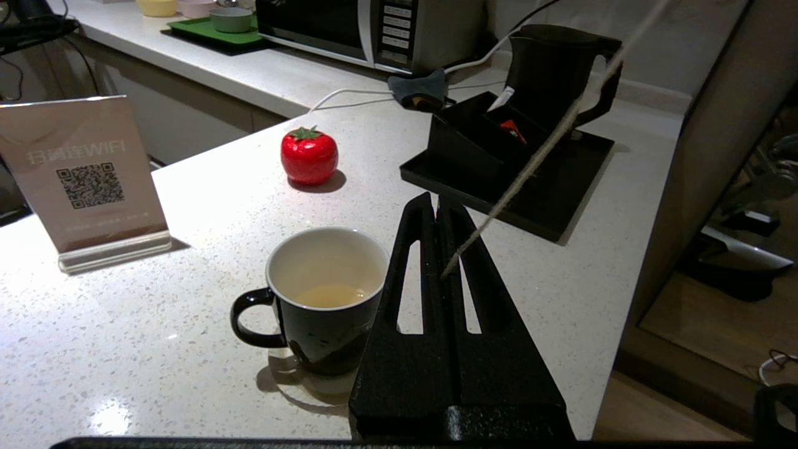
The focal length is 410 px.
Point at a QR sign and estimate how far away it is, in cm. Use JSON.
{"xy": [90, 181], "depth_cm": 38.8}
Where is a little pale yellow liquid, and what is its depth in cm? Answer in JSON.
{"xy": [333, 295], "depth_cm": 35.5}
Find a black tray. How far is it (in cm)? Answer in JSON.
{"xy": [541, 209], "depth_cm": 54.4}
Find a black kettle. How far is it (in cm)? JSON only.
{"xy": [555, 50], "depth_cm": 59.7}
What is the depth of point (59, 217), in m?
0.390
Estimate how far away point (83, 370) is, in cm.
32.3
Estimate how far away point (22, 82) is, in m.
1.280
